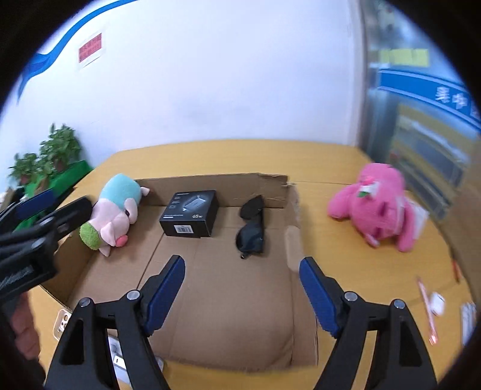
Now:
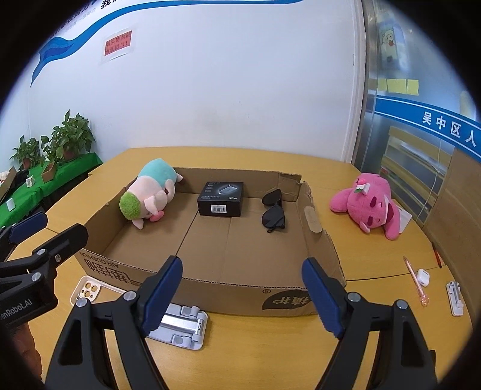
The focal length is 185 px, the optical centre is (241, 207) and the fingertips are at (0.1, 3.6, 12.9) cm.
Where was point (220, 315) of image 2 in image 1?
[177, 364]
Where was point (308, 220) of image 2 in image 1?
[288, 249]
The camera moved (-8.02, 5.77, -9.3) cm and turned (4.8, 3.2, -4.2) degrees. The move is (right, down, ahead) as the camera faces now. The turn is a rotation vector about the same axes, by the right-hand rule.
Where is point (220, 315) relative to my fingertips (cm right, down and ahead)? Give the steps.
In image 1: (177, 364)
Lens distortion: too large to triangulate
Depth ≈ 24.2 cm
Right of the camera ≈ -3.2 cm
Down from the camera ≈ 16.1 cm
Offset = (right, down, depth) − fingertips = (-3.2, 16.1, 24.2) − (0.1, 3.6, 12.9) = (-3.3, 12.5, 11.3) cm
Would closing now pinch that exact spot? no
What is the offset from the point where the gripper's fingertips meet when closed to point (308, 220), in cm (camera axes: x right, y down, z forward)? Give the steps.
In image 1: (288, 249)
Lens distortion: small
Corrected for the turn = (288, 249) rotated by (-4.8, -3.2, 4.2) degrees = (274, 268)
Disparity in y = 268 − 220 = 48 px
Pixels from centre = 268 − 207 = 61 px
Depth = (focal length × move down − pixels from centre × move ahead) / disparity = (185 × 5.77 − 61 × (-9.3)) / 48 = (1067.45 − (-567.3)) / 48 = 1634.75 / 48 = 34.1 cm
Right of the camera ≈ 13.0 cm
Down from the camera ≈ 2.5 cm
Offset = (right, down, depth) − fingertips = (13.0, 2.5, 34.1) − (0.1, 3.6, 12.9) = (12.9, -1.1, 21.2) cm
Would closing now pinch that exact spot? no
